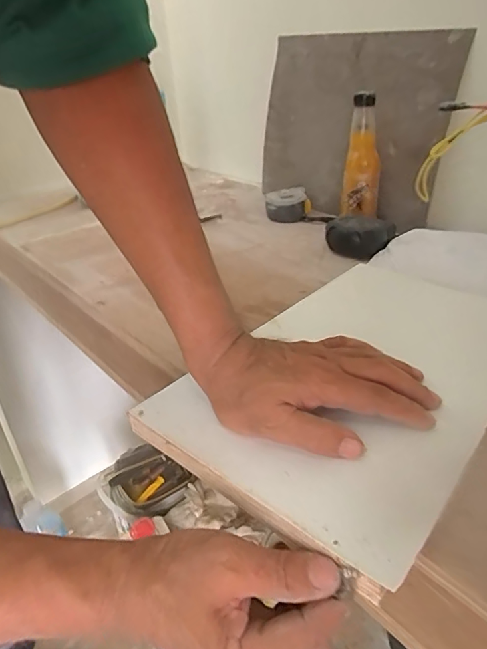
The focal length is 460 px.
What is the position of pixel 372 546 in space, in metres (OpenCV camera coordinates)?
(0.070, 0.119, 0.245)

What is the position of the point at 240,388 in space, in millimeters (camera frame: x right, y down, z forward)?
(-1, 43, 316)

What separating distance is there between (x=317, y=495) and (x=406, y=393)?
9.7 cm

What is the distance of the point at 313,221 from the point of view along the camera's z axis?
724 mm

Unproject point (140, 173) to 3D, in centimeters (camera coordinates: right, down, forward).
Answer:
(-6.3, -9.5, 29.0)

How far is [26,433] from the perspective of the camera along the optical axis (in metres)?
1.13

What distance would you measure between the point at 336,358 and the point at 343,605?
0.15 metres

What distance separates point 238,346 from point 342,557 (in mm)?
154

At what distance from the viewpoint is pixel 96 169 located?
11.38 inches

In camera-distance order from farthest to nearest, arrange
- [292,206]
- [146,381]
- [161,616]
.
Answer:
[292,206], [146,381], [161,616]

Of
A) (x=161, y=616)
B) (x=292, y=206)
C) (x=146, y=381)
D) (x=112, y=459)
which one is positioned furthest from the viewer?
(x=112, y=459)

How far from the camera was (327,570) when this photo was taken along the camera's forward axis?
0.24m

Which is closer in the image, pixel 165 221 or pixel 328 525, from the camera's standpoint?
pixel 328 525

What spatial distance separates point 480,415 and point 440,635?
0.14 metres

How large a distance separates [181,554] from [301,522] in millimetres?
67

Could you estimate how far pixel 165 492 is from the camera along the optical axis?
98.6 cm

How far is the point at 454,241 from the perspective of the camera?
588 mm

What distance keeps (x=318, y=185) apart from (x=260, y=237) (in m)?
0.16

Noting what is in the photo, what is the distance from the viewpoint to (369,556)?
0.24 metres

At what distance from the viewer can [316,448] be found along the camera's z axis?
0.29 metres

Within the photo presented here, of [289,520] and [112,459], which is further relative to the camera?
[112,459]

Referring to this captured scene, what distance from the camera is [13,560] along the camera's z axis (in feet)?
0.83

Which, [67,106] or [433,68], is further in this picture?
[433,68]
